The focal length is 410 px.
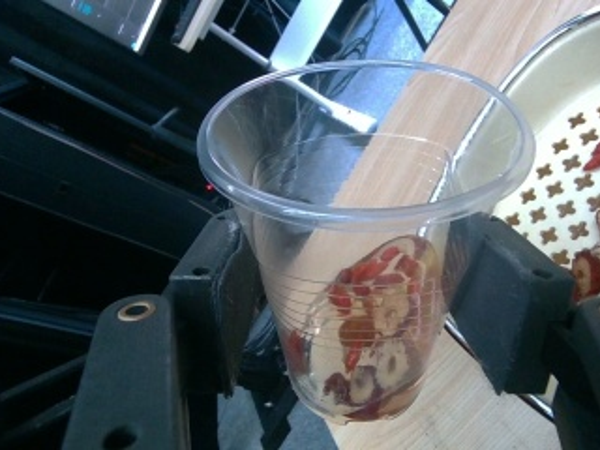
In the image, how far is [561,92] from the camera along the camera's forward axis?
17.2cm

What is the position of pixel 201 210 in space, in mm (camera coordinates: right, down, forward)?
(-317, -45, 1331)

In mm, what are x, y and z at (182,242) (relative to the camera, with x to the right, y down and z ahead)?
(-381, 58, 1344)

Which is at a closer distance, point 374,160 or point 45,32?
point 374,160

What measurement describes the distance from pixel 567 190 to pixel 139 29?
1670mm

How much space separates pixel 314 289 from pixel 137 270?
1385 mm

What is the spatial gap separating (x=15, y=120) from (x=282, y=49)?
3.500ft

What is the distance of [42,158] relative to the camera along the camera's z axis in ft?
3.792

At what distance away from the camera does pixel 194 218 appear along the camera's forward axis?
1.331m

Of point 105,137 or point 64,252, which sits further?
point 105,137

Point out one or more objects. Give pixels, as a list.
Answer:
- clear plastic cup (368,188)

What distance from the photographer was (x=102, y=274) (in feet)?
4.308

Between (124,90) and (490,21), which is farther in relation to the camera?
(124,90)

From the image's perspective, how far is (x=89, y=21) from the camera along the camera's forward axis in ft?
4.794

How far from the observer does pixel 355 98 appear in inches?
4.66

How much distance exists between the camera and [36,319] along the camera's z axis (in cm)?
105.7

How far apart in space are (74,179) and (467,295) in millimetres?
1304

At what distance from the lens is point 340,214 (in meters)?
0.065
